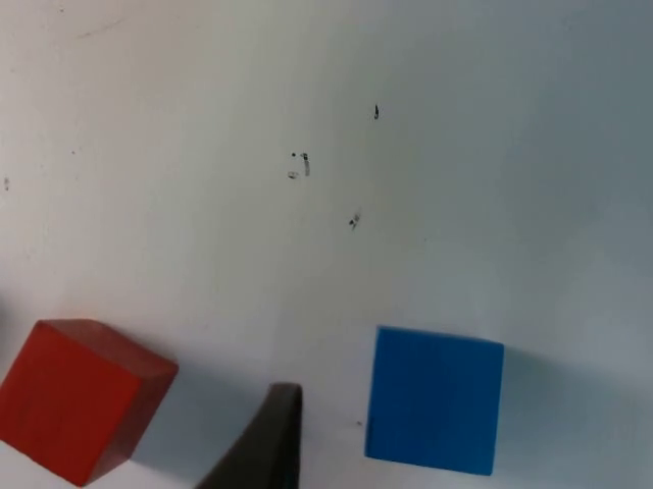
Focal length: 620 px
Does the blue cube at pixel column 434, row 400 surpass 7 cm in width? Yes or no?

No.

